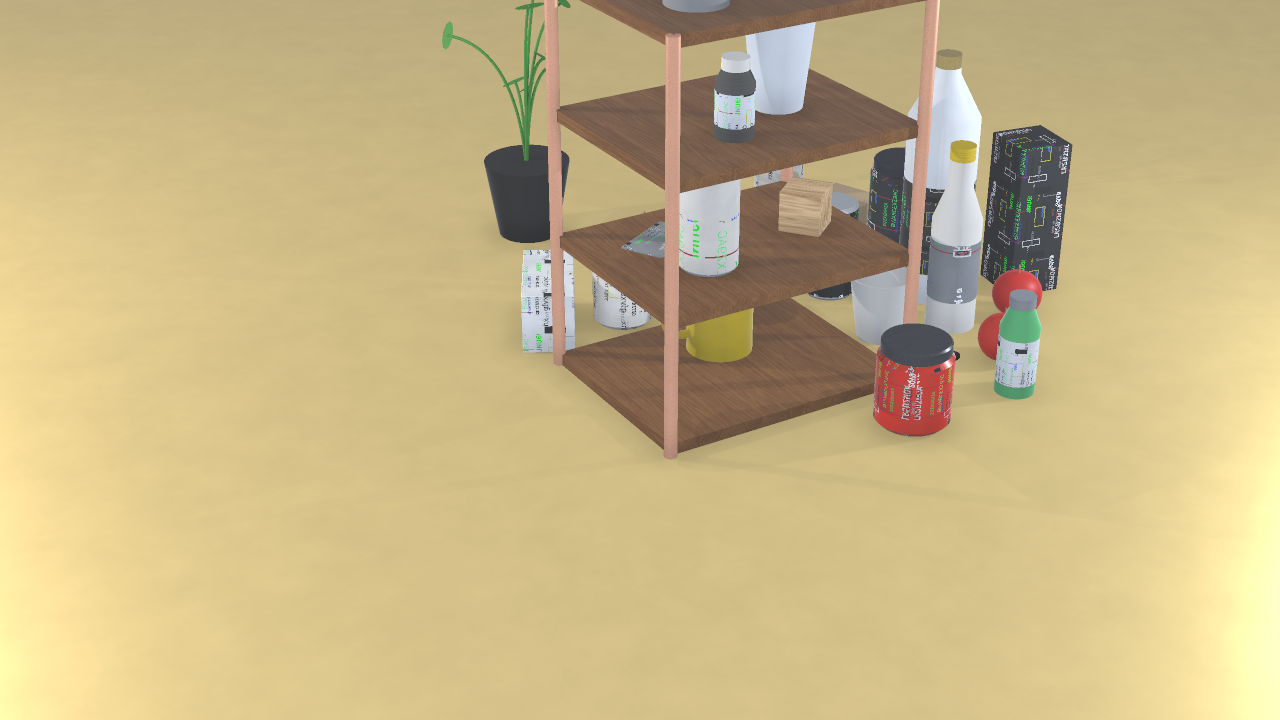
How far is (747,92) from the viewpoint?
1929mm

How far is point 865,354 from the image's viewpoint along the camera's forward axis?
7.153 feet

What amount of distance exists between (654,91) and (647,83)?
975 millimetres

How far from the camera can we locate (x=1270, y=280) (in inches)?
94.02

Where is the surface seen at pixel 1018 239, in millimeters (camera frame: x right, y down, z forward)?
(466, -148, 2310)

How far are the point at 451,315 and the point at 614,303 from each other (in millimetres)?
210

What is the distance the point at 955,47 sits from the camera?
10.548 ft

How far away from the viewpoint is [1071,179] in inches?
105.84

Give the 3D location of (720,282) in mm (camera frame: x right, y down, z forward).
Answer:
(86, -83, 2003)

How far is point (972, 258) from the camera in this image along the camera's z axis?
2.216 metres

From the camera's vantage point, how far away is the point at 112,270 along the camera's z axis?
2.421 m

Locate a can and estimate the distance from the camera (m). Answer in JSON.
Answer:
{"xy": [710, 229], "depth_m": 1.984}

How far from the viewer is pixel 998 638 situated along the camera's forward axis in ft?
5.622

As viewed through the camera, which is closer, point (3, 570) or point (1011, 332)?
point (3, 570)

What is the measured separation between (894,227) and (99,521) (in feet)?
3.462

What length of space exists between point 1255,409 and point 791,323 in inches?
21.21

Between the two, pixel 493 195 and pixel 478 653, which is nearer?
pixel 478 653

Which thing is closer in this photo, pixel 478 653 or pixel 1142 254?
pixel 478 653
